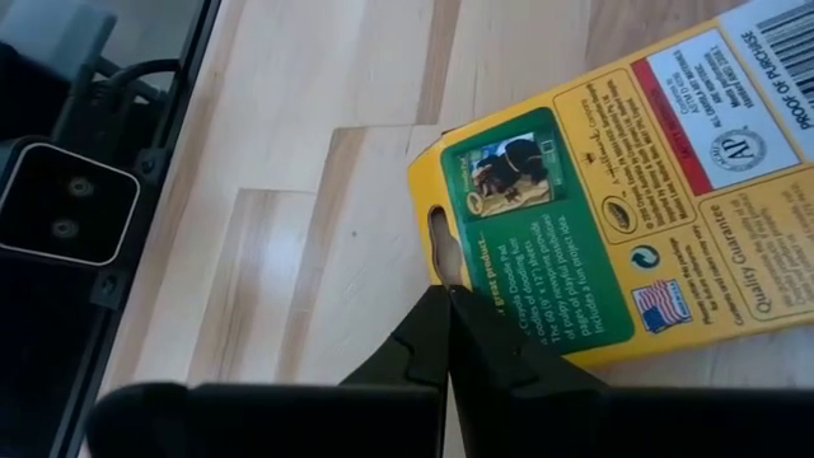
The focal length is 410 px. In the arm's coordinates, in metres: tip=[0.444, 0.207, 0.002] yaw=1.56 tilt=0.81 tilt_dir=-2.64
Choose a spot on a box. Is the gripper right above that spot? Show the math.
Box: at (623, 191)
Going straight down, the gripper lands at: (461, 306)
Offset right in the picture ≈ 0.045 m
Offset up in the picture ≈ 0.022 m
Picture right, in the arm's axes = (cos(yaw), sin(yaw)) = (cos(1.56), sin(1.56)) = (0.011, 1.000)
Picture up, in the arm's axes = (-sin(yaw), cos(yaw)) = (-1.000, 0.011)
Move = offset right × picture right + offset up × picture up = 0.045 × (0.011, 1.000) + 0.022 × (-1.000, 0.011) = (-0.022, 0.045) m
New position = tip + move = (0.444, 0.207) + (-0.022, 0.045) = (0.422, 0.252) m
Distance to move = √((-0.022)² + 0.045²) = 0.050 m
Lined up (within 0.02 m)? 0.050 ≥ 0.02, so no
